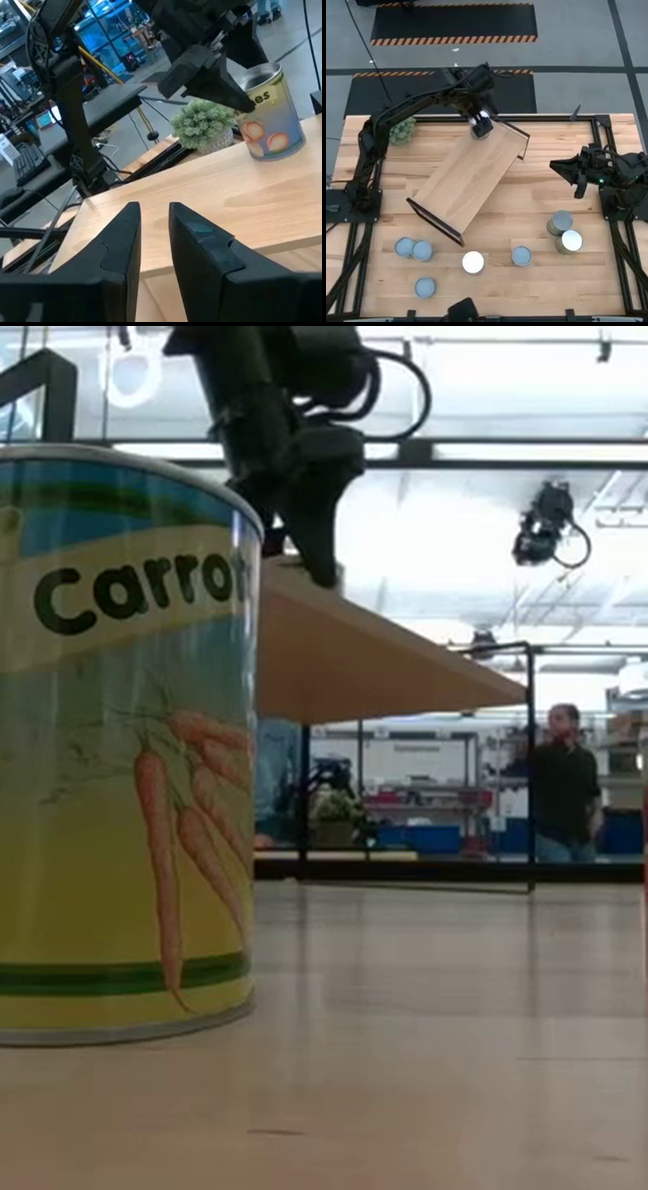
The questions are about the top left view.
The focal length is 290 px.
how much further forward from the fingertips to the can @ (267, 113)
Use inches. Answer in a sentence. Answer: The along-axis distance from the fingertips to the can @ (267, 113) works out to 8.8 inches.
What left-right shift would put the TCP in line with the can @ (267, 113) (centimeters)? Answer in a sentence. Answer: The horizontal offset in the image from the tool tip to the can @ (267, 113) is 14.1 centimeters to the right.
